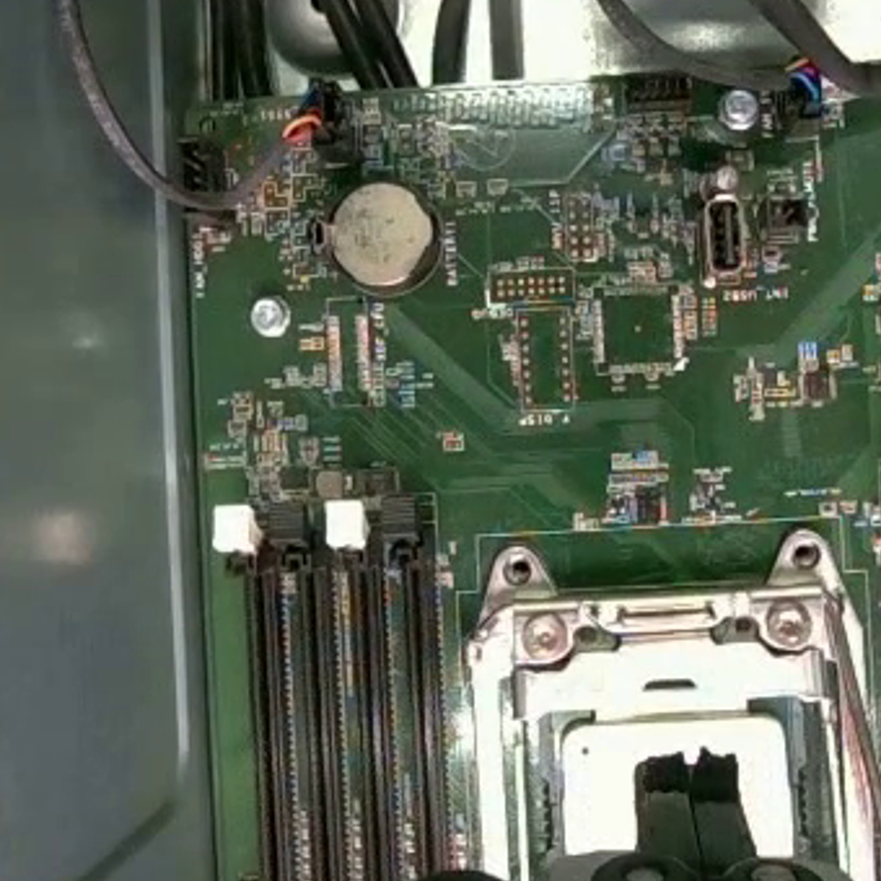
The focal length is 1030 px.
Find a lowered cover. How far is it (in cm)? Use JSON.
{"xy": [654, 625], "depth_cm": 19.4}
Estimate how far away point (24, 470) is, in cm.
14.9
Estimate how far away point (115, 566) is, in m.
0.173
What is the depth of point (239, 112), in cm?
20.4
